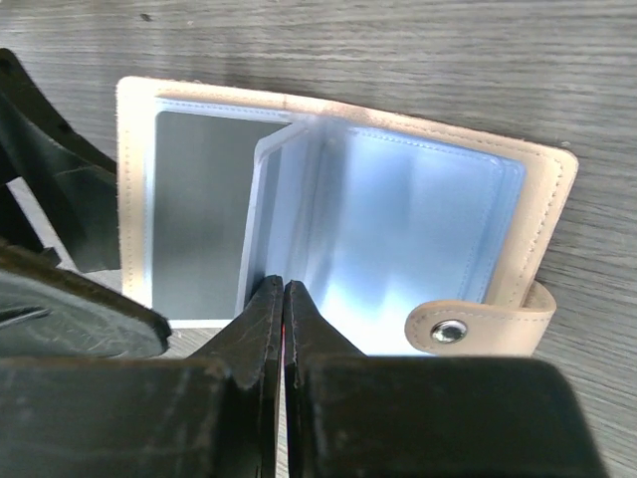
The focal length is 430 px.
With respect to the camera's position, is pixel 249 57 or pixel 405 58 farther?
pixel 249 57

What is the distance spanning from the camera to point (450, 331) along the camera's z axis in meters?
0.126

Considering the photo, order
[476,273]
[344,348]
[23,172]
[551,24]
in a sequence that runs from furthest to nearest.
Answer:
[23,172], [476,273], [551,24], [344,348]

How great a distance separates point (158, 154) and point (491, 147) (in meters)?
0.108

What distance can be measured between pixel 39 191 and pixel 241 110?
0.098 meters

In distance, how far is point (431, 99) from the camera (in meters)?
0.145

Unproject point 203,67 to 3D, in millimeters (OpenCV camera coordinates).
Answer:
(-52, -78, 191)

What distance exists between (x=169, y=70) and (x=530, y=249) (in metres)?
0.174

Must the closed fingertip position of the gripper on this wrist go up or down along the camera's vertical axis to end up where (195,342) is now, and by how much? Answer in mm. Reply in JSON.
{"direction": "down", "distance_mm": 43}

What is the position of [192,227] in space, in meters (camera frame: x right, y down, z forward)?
(-0.046, -0.004, 0.155)

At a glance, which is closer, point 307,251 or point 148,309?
point 148,309

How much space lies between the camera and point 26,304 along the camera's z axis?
120 mm

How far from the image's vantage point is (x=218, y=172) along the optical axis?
0.482 ft

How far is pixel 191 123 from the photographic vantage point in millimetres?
140

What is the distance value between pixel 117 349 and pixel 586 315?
0.145 m

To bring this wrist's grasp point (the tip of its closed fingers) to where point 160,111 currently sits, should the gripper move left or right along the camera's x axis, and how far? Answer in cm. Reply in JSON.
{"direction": "left", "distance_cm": 3.9}

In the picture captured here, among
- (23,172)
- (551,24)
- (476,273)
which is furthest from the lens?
(23,172)

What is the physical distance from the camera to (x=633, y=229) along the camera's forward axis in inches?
4.96

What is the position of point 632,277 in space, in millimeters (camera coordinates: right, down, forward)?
(90, 11, 129)

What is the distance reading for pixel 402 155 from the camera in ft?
0.483

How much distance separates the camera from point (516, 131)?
135 millimetres

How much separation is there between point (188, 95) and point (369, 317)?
0.104 m

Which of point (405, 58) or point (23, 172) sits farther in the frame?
point (23, 172)

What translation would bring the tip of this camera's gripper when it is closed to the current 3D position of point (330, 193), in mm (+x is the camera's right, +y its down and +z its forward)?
(17, -34, 14)

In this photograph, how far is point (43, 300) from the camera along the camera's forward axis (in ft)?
0.389

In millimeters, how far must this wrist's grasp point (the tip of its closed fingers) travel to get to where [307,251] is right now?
27

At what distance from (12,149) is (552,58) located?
194mm
